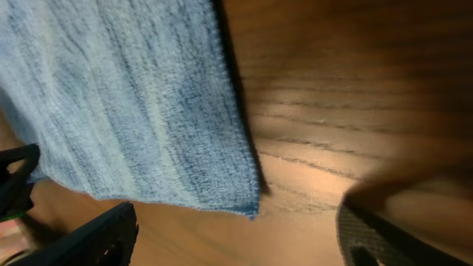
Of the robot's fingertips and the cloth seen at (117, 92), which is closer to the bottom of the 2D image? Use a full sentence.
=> The robot's fingertips are closer to the bottom edge than the cloth seen at (117, 92).
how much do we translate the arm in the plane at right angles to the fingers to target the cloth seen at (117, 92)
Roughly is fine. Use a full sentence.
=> You point straight at the cloth after moving 7 centimeters to the left and 3 centimeters up.
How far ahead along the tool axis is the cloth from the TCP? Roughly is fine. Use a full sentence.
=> The approach-axis offset between the TCP and the cloth is 7 centimeters.
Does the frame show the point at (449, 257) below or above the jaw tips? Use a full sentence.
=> The point at (449, 257) appears below the jaw tips in the frame.
